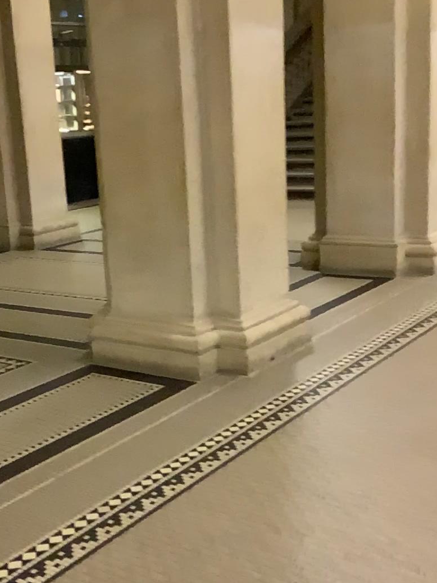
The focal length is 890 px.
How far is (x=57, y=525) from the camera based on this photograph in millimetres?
3012

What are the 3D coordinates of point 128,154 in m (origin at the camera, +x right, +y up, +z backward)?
(-0.46, 0.71, -4.59)

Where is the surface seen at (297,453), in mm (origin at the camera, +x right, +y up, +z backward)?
(310, -643, -3555)

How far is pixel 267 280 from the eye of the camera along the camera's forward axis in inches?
195

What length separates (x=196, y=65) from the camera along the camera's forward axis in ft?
14.3

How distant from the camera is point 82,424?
3.95 metres

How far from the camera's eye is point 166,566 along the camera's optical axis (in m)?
2.72

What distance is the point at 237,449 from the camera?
3627 mm

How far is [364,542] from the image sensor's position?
2825mm

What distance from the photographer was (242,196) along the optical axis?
4.57 m

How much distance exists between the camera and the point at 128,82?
4486 mm
